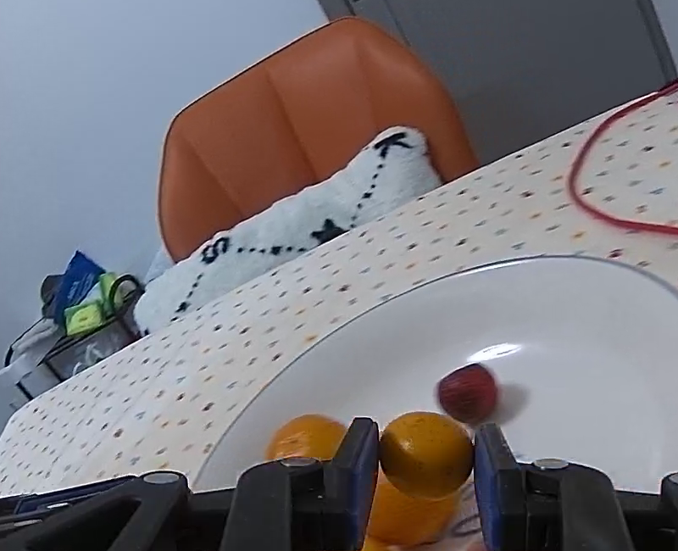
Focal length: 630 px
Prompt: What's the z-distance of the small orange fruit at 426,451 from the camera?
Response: About 0.126m

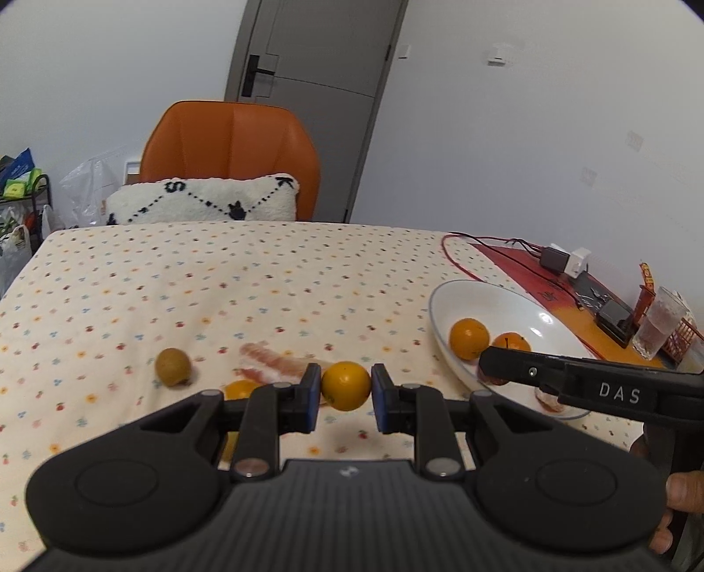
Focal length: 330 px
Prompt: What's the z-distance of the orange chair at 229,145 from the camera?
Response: About 0.779m

